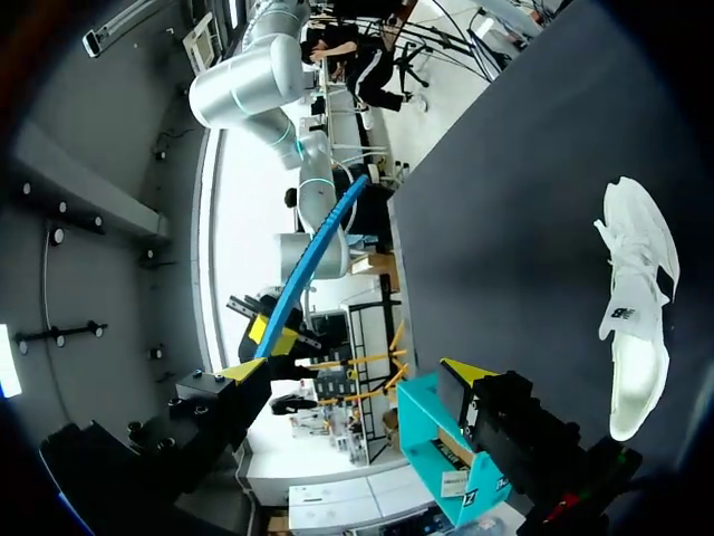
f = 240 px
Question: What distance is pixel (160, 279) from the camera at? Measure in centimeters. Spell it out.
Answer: two hundred thirty-five centimetres

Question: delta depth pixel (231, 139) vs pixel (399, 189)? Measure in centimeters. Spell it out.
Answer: two hundred fifteen centimetres

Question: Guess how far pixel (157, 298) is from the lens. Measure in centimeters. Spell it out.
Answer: two hundred thirty-two centimetres

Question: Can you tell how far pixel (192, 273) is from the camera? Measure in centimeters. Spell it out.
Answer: two hundred forty-seven centimetres

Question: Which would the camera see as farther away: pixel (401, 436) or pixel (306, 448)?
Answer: pixel (306, 448)

